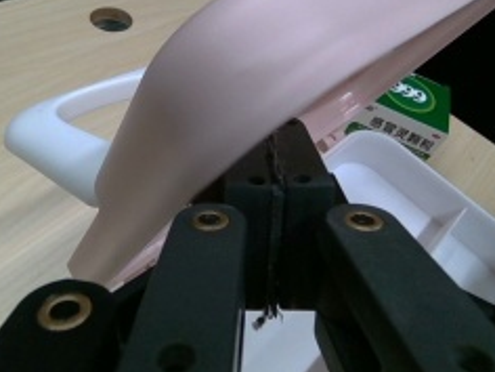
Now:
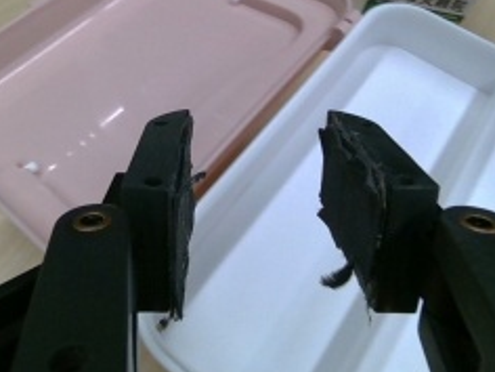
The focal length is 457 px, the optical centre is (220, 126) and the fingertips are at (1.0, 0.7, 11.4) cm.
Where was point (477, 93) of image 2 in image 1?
[430, 221]
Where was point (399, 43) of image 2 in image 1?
[373, 165]
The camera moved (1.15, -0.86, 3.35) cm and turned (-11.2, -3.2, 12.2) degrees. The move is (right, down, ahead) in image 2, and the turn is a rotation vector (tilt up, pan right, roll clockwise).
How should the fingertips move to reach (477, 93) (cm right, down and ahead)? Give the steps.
Match in image 1: (430, 221)
Lens distortion: small
Corrected for the turn = (430, 221) rotated by (11.2, 3.2, -12.2) degrees = (465, 83)
Shift in x = 465 - 477 = -12 px
Pixels from centre = 465 - 220 = 245 px
Depth = (focal length * move right - pixels from centre * move ahead) / shift = (457 * 1.15 - 245 * 3.35) / (-12) = (525.55 - 820.75) / (-12) = -295.2 / (-12) = 24.6 cm
Right of the camera ≈ 14.0 cm
Down from the camera ≈ -1.8 cm
From the fingertips = (right, down, depth) - fingertips = (14.0, -1.8, 24.6) - (1.0, 0.7, 11.4) = (13.0, -2.5, 13.2) cm
Between the fingers? no
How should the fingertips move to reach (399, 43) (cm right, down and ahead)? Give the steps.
Match in image 1: (373, 165)
Lens distortion: small
Corrected for the turn = (373, 165) rotated by (11.2, 3.2, -12.2) degrees = (399, 39)
Shift in y = 39 - 43 = -4 px, too small to triangulate
Depth ≈ 26.1 cm
Right of the camera = (x - centre x) * depth / focal length = (399 - 220) * 26.1 / 457 = 10.2 cm
Down from the camera = (y - centre y) * depth / focal length = (43 - 126) * 26.1 / 457 = -4.7 cm
From the fingertips = (right, down, depth) - fingertips = (10.2, -4.7, 26.1) - (1.0, 0.7, 11.4) = (9.2, -5.4, 14.7) cm
Between the fingers? no
